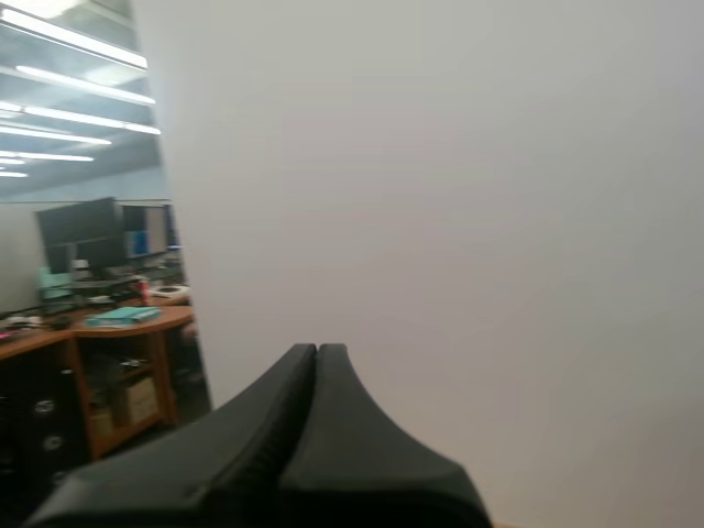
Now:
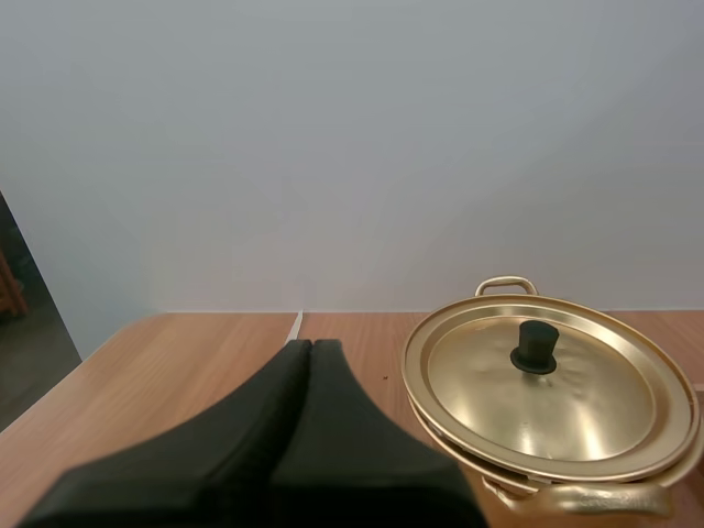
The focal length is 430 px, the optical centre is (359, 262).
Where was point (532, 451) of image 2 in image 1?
out of view
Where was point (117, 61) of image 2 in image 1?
[321, 280]
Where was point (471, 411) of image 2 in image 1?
out of view
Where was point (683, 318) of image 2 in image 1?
out of view
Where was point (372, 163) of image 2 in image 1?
[537, 376]
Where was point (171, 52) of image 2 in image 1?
[363, 276]
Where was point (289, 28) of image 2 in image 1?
[463, 262]
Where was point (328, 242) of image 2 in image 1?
[490, 443]
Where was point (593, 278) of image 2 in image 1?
out of view
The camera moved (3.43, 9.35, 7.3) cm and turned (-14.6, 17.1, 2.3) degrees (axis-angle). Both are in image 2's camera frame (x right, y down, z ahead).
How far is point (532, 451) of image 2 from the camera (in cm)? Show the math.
Same point in image 1: out of view, so can't triangulate
Depth ≈ 21.9 cm
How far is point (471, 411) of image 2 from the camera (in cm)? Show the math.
Same point in image 1: out of view, so can't triangulate
Depth ≈ 24.6 cm
